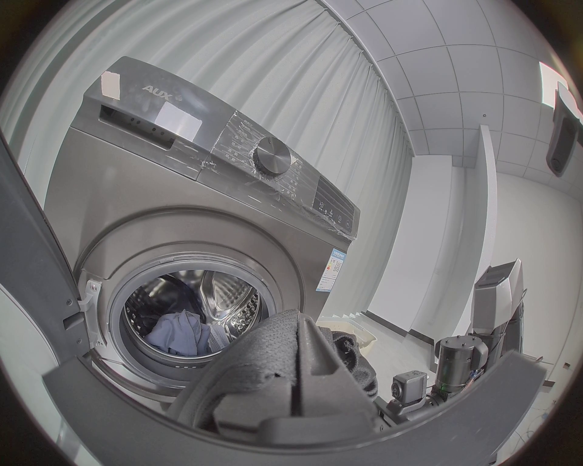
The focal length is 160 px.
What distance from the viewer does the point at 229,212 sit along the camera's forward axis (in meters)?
0.216

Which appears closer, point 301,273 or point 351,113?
point 301,273

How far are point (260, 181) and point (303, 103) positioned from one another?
101.8cm

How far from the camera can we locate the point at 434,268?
1677 millimetres

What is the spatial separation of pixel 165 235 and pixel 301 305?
313mm

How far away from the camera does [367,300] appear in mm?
2081

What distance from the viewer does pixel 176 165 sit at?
0.160 m

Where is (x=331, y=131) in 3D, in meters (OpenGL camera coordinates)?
(0.296, 0.750, -1.029)

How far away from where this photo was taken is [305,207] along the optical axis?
28.2cm

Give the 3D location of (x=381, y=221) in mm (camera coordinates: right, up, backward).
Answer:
(1096, 126, -1761)

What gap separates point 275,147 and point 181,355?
514 mm

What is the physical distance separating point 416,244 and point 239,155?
2594 mm

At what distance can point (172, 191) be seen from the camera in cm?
16.6

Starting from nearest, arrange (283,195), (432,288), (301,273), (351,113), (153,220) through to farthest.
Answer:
(153,220) → (283,195) → (301,273) → (351,113) → (432,288)

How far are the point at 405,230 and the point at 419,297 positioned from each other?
3.335 feet

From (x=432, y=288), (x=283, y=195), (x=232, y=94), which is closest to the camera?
(x=283, y=195)

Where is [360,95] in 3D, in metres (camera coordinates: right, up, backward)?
(0.663, 1.328, -1.139)

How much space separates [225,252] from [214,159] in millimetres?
137

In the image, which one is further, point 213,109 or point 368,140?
point 368,140

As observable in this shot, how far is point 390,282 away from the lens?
6.700ft

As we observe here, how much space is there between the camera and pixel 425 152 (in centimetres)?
199.7

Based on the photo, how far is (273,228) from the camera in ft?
0.864

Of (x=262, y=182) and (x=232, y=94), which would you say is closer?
(x=262, y=182)
